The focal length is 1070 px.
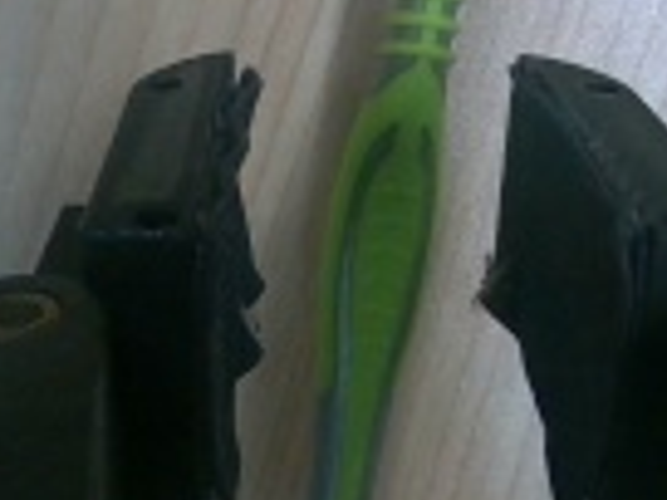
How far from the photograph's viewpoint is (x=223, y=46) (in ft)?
0.434

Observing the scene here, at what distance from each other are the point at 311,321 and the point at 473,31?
0.042 m

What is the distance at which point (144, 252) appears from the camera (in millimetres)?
75

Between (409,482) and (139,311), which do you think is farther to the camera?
(409,482)

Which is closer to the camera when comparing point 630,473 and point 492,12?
point 630,473

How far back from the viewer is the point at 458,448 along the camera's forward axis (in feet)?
0.464

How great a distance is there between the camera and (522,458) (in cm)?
14.2

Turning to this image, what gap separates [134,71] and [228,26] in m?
0.013

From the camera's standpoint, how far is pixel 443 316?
13.9cm

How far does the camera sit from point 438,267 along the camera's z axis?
0.137 metres

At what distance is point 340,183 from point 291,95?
0.014 m

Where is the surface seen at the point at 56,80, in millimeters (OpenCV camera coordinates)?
(-35, -21, 132)

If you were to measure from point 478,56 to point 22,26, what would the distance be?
5.8 centimetres

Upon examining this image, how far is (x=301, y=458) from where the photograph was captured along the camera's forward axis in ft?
0.463

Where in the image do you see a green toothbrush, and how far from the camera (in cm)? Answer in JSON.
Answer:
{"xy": [404, 115], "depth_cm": 11.0}

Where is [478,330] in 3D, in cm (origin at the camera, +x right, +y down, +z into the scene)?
(1.8, 1.0, 13.9)

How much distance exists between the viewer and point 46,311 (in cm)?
7.5
